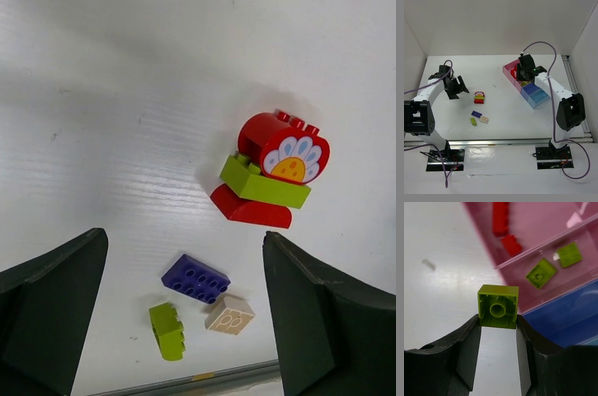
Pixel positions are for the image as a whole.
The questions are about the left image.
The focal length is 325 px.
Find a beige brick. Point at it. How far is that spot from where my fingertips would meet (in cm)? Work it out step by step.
Where the fingertips would meet: at (180, 237), depth ~ 14.9 cm
Beige brick: at (228, 313), depth ~ 31.6 cm
Forward = object depth - fingertip depth = 31.6 - 14.9 = 16.7 cm
Right of the fingertips ~ 4.0 cm
Down from the fingertips ~ 9.4 cm
Straight-line distance = sqrt(forward**2 + right**2 + down**2) = sqrt(16.7**2 + 4.0**2 + 9.4**2) = 19.6 cm
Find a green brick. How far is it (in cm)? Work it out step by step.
Location: (167, 331)
Edge pixels: (160, 304), (178, 360)
Size in pixels = sqrt((178 - 160)**2 + (360 - 304)**2) = 59 px
Physical size ~ 5.5 cm
Distance from the camera = focal length * physical size / size in pixels = 325 * 5.5 / 59 = 30.3 cm
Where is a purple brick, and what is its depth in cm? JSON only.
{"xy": [196, 279], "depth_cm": 28.3}
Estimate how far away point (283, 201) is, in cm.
24.3
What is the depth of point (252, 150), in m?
0.228
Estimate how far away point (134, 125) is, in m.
0.201
